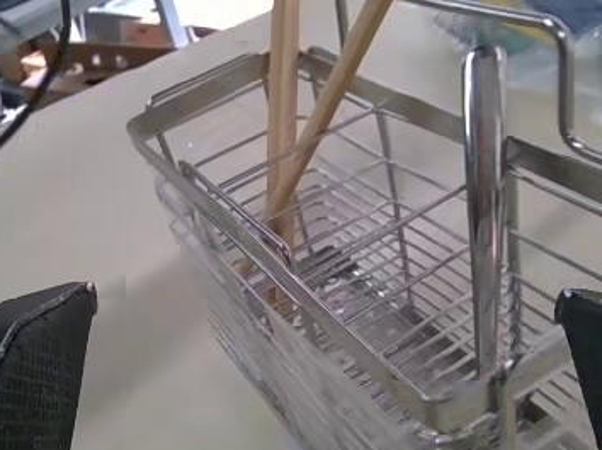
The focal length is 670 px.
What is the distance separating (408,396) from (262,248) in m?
0.061

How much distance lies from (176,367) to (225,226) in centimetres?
19.1

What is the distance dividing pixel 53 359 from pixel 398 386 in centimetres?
8.3

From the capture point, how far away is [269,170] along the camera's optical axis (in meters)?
0.301

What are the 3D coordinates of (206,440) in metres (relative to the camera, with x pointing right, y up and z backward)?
(-0.045, -0.103, -0.312)

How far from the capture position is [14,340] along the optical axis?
0.070m

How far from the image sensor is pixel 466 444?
5.66 inches

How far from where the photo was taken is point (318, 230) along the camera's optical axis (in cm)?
32.7

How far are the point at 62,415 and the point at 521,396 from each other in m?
0.095

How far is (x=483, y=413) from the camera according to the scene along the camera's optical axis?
0.456ft

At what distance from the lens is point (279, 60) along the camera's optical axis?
294 millimetres

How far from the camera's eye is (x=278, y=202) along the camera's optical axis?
298mm

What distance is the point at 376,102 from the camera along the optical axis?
253mm

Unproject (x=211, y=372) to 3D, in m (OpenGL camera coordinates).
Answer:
(-0.047, -0.078, -0.349)

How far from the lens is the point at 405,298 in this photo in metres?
0.339

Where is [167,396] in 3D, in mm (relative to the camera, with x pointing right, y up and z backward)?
(-69, -90, -340)
